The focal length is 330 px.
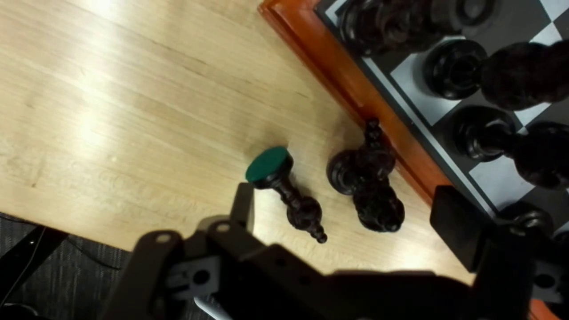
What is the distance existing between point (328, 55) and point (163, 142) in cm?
10.5

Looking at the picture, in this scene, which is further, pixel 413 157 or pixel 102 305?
pixel 102 305

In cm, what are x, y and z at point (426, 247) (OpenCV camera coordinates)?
(9.9, 6.1, 23.0)

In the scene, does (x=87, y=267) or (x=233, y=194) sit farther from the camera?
(x=87, y=267)

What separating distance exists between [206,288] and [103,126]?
0.397 ft

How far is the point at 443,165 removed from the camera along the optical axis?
0.189m

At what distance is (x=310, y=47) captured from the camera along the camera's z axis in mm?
166

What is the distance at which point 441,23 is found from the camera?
3.61 inches

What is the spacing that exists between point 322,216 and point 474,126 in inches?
4.03

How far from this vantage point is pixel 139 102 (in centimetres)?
18.2

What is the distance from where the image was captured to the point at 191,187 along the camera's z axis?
20.0cm

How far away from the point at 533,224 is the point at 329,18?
16.8 cm

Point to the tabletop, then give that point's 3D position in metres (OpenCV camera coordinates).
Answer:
(155, 124), at (-0.074, -0.021, 0.186)

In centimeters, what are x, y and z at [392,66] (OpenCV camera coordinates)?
(5.5, -4.9, 16.7)

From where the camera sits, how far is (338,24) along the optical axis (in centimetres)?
15.6

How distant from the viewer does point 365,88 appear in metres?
0.173

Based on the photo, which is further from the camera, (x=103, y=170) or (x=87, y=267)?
(x=87, y=267)

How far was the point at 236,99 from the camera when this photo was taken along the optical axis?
0.609 ft

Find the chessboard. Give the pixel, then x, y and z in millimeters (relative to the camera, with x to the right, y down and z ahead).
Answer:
(355, 85), at (37, -40, 172)
